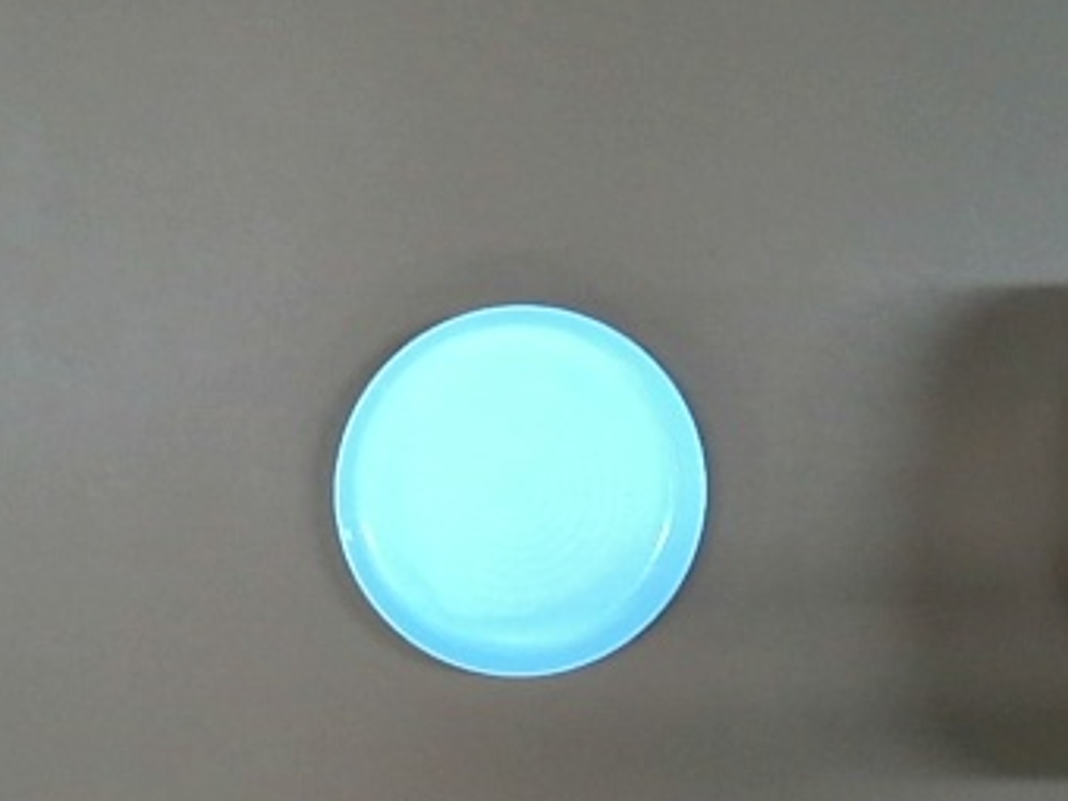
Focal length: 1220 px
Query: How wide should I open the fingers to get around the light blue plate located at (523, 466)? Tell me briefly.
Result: Roughly 19 centimetres.
